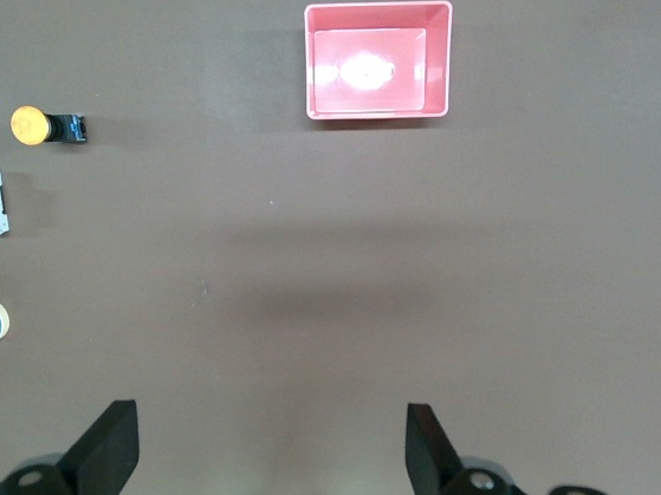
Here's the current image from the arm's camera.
The remaining forward travel before the fingers are even with the yellow button at pixel (32, 128) is thirty-two centimetres.
In this image, the yellow button at pixel (32, 128) sits on the gripper's left.
Measured in the wrist cam image, the yellow button at pixel (32, 128)'s vertical distance from the end effector's aim line is fifteen centimetres up.
